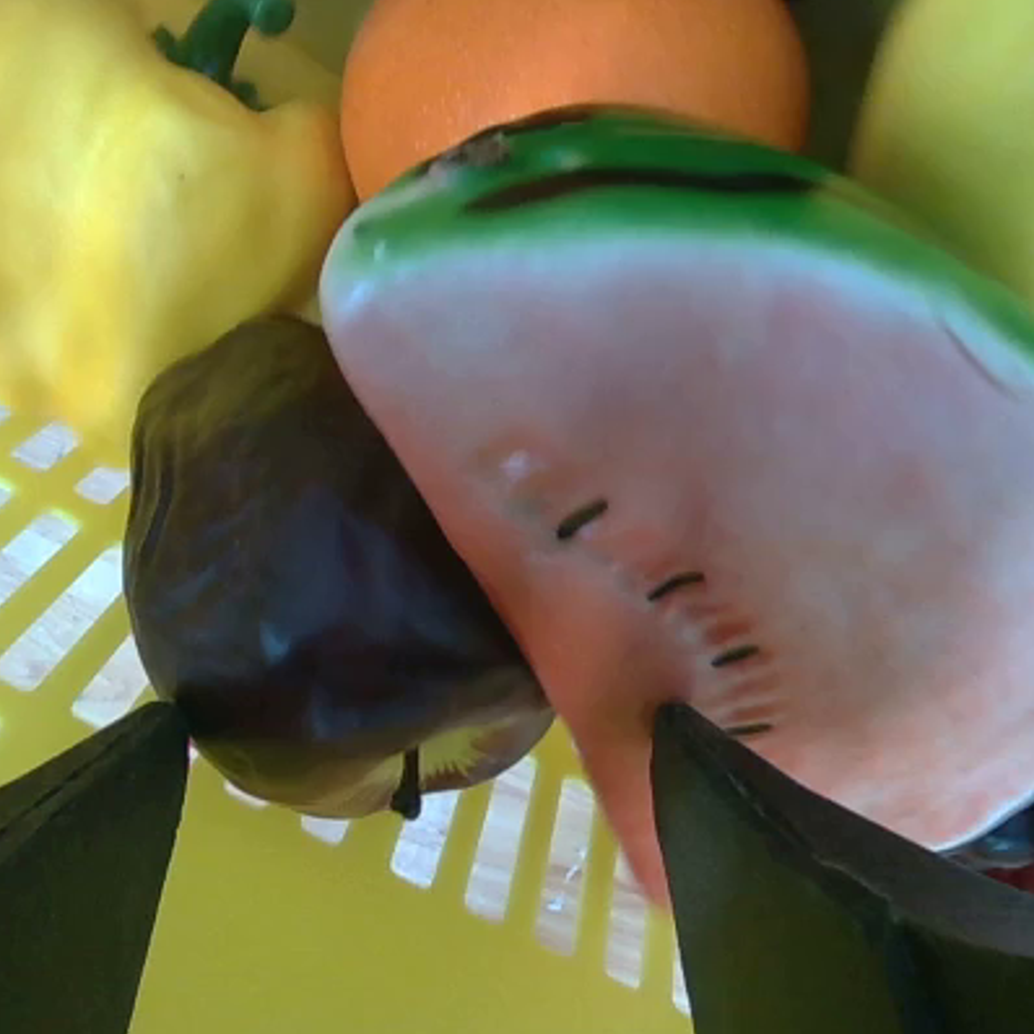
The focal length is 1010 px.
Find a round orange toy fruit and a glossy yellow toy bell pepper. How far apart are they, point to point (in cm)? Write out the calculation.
Round orange toy fruit: pixel (453, 58), depth ≈ 14.3 cm
Glossy yellow toy bell pepper: pixel (123, 214), depth ≈ 16.1 cm
Difference across the image ≈ 5.5 cm
Depth difference = 16.1 − 14.3 = 1.8 cm
Total distance = √(difference across the image² + depth difference²) = √(5.5² + 1.8²) = 5.8 cm
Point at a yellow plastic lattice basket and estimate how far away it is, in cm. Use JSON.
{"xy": [424, 1017], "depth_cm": 16.5}
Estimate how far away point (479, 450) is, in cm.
12.1
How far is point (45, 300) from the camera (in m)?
0.175
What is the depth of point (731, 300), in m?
0.107
